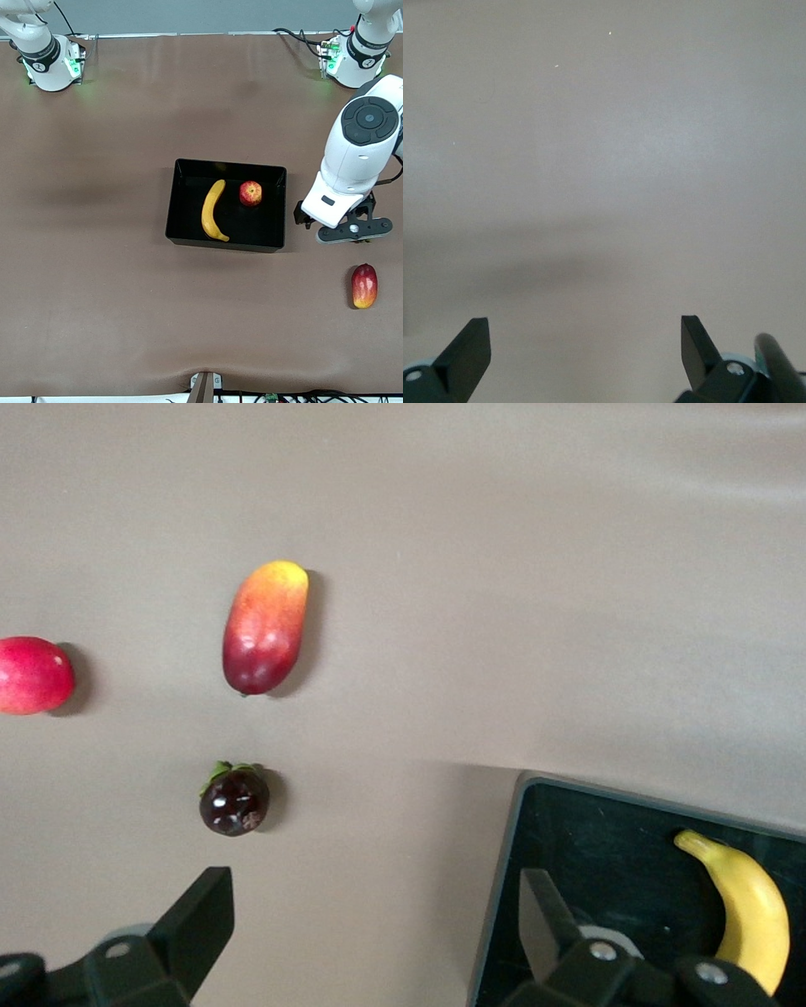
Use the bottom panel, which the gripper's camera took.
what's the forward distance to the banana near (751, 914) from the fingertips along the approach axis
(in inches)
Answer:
~7.9 inches
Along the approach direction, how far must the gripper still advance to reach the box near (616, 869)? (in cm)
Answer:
~25.0 centimeters
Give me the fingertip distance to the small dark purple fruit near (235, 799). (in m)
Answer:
~0.291 meters
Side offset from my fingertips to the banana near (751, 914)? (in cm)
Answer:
27.6 centimeters right
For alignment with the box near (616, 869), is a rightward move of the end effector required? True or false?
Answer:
True
